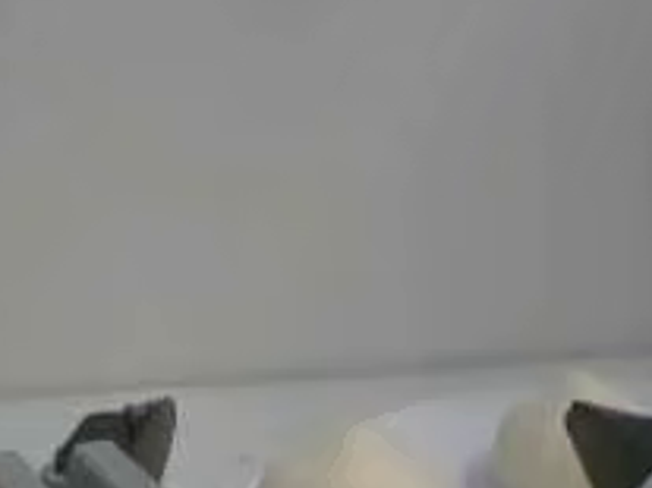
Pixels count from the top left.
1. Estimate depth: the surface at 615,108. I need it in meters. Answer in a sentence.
Along the camera's viewing axis, the surface at 615,108 is 0.667 m out.
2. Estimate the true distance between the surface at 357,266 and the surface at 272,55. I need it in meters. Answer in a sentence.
The surface at 357,266 and the surface at 272,55 sit about 0.150 m from each other.
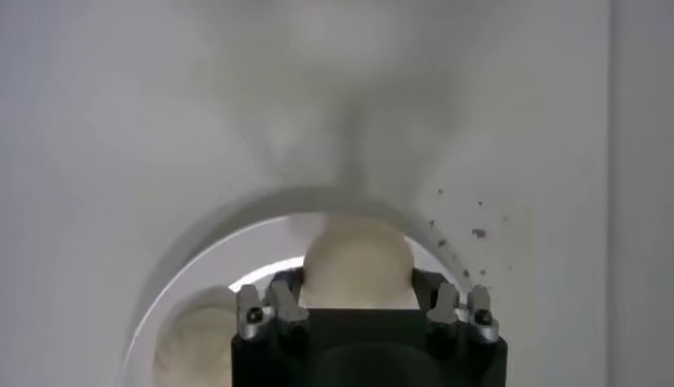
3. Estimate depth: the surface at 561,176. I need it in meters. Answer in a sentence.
Along the camera's viewing axis, the surface at 561,176 is 0.354 m out.
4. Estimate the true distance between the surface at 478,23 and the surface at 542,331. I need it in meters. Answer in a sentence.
The surface at 478,23 and the surface at 542,331 sit about 0.319 m from each other.
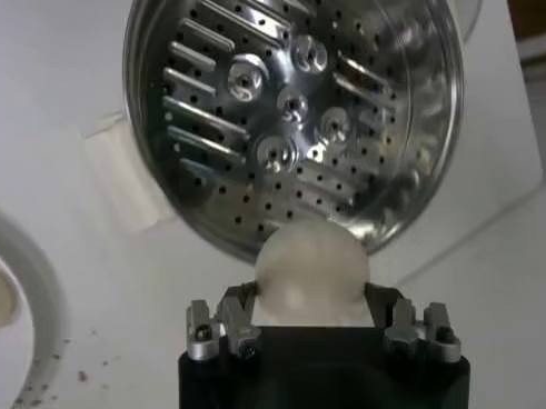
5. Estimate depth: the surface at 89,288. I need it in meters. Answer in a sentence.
Along the camera's viewing axis, the surface at 89,288 is 0.464 m out.
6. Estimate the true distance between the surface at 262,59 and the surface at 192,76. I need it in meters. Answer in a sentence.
The surface at 262,59 and the surface at 192,76 sit about 0.068 m from each other.
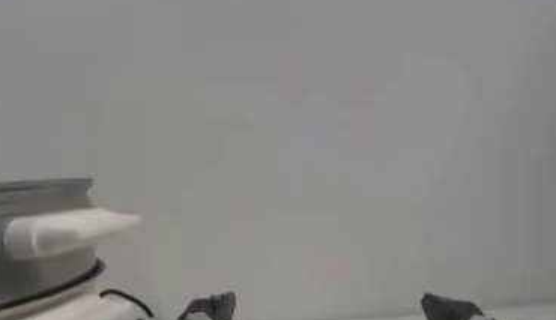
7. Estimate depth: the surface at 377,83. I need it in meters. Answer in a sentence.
Along the camera's viewing axis, the surface at 377,83 is 0.603 m out.
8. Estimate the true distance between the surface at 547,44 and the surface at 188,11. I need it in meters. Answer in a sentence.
The surface at 547,44 and the surface at 188,11 sit about 0.438 m from each other.
